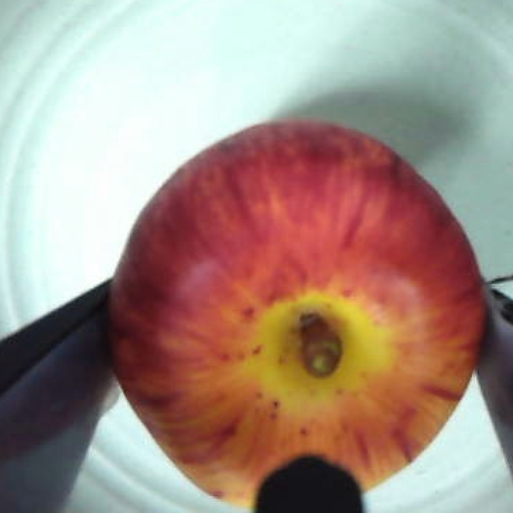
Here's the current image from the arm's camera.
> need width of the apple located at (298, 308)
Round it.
About 6 centimetres.
